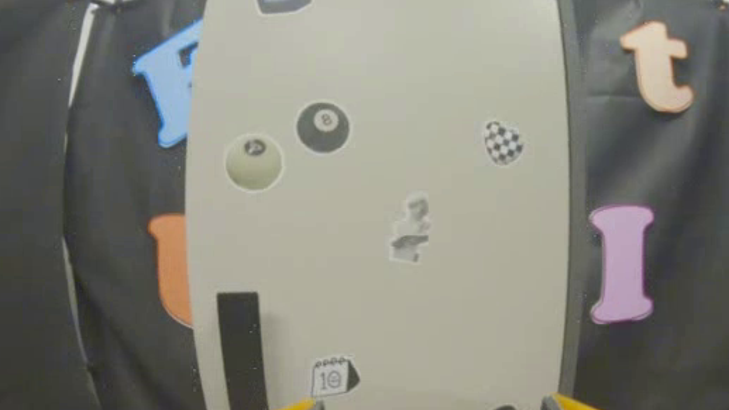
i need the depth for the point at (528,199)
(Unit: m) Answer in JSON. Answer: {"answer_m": 0.435}
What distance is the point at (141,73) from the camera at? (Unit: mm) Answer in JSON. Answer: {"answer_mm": 1137}
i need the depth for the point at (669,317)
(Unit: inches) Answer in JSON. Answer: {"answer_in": 37.1}
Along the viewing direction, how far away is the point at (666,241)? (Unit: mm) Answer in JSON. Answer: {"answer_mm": 956}
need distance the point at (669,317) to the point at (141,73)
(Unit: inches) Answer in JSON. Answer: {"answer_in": 62.2}
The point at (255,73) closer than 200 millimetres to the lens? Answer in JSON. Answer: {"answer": false}
